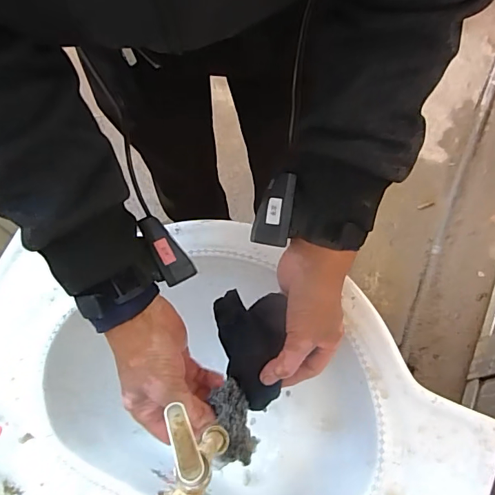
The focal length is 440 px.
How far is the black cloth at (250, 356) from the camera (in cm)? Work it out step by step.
Edges: (263, 296), (260, 411)
Actual size ≈ 12.5 cm
Size in pixels = √((263 - 260)² + (411 - 296)²) = 115 px
Depth = focal length · actual size / size in pixels = 440 · 12.5 / 115 = 47.8 cm
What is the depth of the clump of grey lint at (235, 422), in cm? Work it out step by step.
Edges: (225, 379), (243, 465)
Actual size ≈ 8.4 cm
Size in pixels = √((243 - 225)² + (465 - 379)²) = 88 px
Depth = focal length · actual size / size in pixels = 440 · 8.4 / 88 = 42.0 cm
